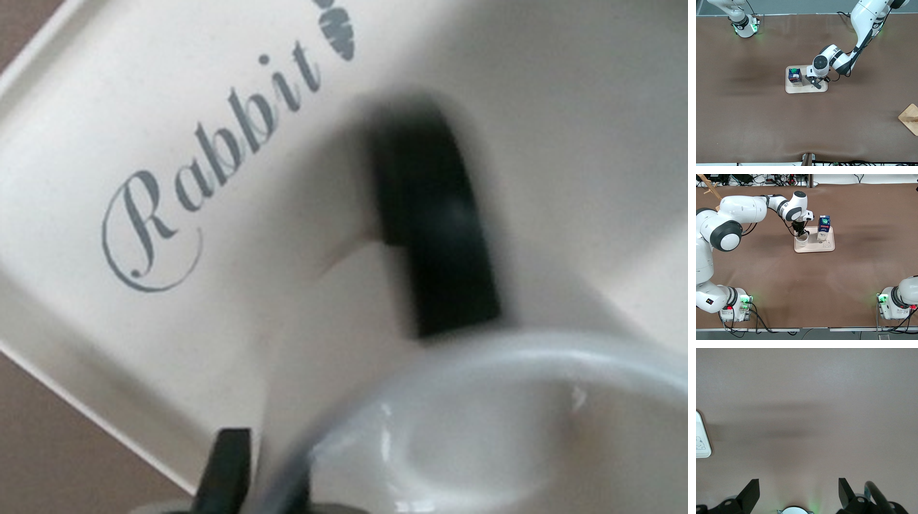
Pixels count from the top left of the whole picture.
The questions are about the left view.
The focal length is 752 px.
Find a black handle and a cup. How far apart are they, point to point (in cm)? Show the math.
Black handle: pixel (431, 220), depth ≈ 11.8 cm
Cup: pixel (594, 501), depth ≈ 18.4 cm
Difference in the image plane ≈ 8.7 cm
Depth difference = 18.4 - 11.8 = 6.6 cm
Straight-line distance = √(difference in the image plane² + depth difference²) = √(8.7² + 6.6²) = 10.9 cm
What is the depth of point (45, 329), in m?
0.19
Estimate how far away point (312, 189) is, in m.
0.18
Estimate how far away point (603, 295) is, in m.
0.19
